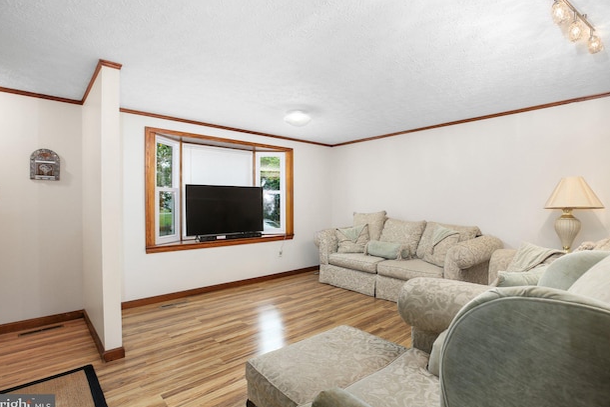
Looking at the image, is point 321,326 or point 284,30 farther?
point 321,326

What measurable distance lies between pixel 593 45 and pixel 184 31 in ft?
8.51

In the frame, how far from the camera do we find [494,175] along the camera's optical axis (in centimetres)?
394

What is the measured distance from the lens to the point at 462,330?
560 millimetres

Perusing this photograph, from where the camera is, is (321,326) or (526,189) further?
(526,189)

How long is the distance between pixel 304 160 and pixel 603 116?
12.8 feet

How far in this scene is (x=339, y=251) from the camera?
481 centimetres

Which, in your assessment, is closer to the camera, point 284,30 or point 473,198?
point 284,30

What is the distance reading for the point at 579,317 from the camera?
44 cm

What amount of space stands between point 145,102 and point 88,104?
0.53 metres

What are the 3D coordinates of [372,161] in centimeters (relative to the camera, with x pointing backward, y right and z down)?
(-532, 117, -72)

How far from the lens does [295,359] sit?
5.04 feet

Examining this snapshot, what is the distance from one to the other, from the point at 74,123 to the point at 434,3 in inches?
145

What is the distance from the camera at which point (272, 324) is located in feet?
10.4

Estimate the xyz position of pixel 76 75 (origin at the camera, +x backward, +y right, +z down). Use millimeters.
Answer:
(-2694, -1990, -1112)

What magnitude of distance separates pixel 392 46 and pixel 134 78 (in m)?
2.22

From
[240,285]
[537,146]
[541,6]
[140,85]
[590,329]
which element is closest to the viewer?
[590,329]

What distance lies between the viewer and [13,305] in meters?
3.08

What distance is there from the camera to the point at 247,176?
5307 mm

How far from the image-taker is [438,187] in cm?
449

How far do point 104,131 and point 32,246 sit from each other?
175 centimetres

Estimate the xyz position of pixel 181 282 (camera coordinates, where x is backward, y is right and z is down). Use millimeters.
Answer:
(-4073, -1630, 1040)

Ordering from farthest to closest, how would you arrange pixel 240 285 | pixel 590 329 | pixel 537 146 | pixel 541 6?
pixel 240 285, pixel 537 146, pixel 541 6, pixel 590 329
